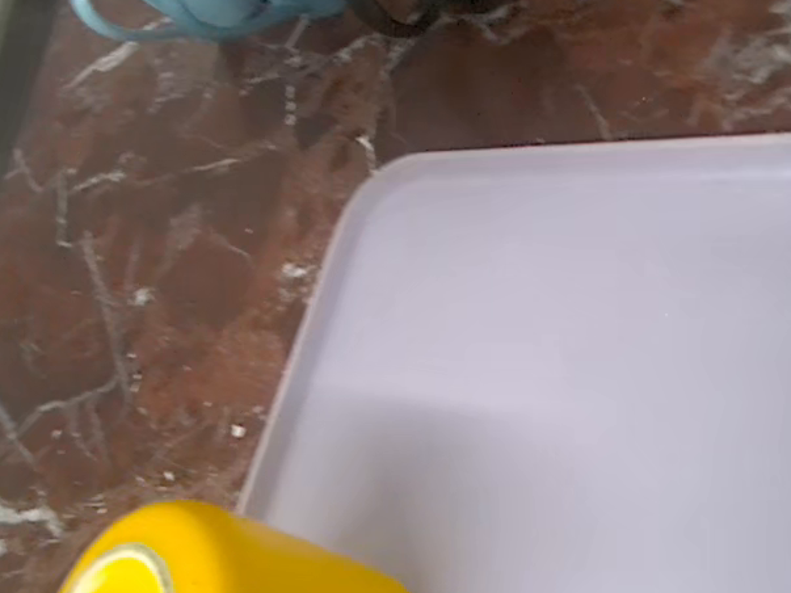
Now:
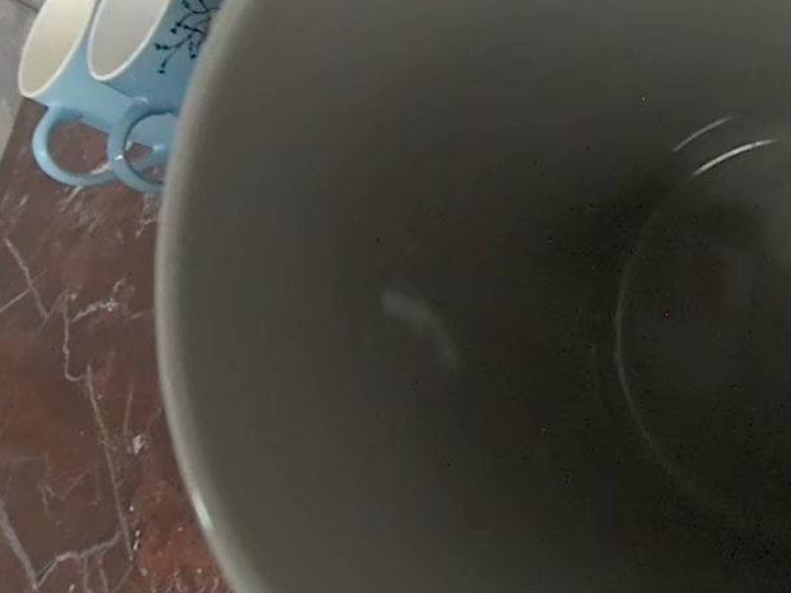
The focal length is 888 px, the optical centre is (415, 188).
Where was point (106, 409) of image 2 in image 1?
[106, 269]
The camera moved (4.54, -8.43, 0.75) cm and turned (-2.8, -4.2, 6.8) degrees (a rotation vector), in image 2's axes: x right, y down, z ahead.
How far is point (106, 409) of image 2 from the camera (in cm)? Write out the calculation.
In image 1: (106, 269)
Lens distortion: small, but non-square pixels can throw off triangulation
Depth by eye: about 52.1 cm
